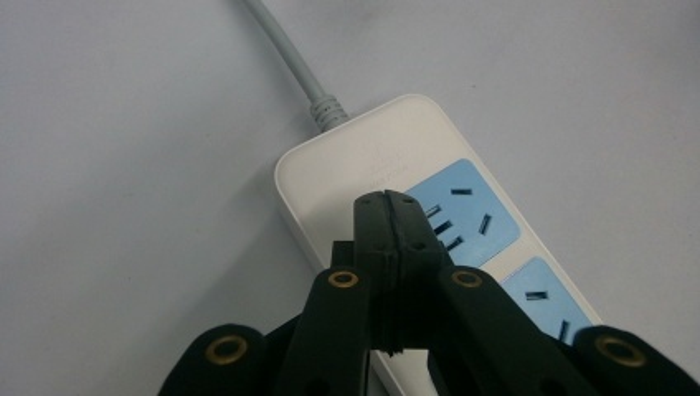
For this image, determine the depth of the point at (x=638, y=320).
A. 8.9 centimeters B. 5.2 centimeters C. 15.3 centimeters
C. 15.3 centimeters
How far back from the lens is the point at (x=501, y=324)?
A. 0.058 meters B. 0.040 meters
A. 0.058 meters
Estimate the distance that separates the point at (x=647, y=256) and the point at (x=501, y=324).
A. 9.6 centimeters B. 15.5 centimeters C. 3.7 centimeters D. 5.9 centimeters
B. 15.5 centimeters
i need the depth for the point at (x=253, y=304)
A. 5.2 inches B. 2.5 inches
A. 5.2 inches
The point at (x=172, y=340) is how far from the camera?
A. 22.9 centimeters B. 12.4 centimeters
B. 12.4 centimeters
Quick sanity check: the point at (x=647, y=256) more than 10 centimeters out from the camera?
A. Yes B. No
A. Yes
